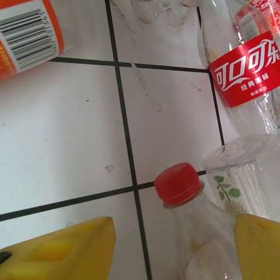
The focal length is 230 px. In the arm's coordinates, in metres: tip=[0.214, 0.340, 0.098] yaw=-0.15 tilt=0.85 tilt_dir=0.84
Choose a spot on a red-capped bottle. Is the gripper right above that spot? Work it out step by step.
Red-capped bottle: pixel (184, 198)
Where the gripper would land: (109, 213)
Gap right in the image ≈ 0.034 m
Gap up in the image ≈ 0.009 m
Image right, in the arm's axes = (cos(yaw), sin(yaw)) = (cos(-0.15), sin(-0.15)) = (0.989, -0.149)
Image up, in the arm's axes = (-sin(yaw), cos(yaw)) = (0.149, 0.989)
Move = gap right · image right + gap up · image up = 0.034 · (0.989, -0.149) + 0.009 · (0.149, 0.989) = (0.035, 0.004) m
New position = tip + move = (0.214, 0.340) + (0.035, 0.004) = (0.249, 0.344) m
Length of the move = √(0.035² + 0.004²) = 0.035 m
Lined up (within 0.02 m)? 0.035 ≥ 0.02, so no
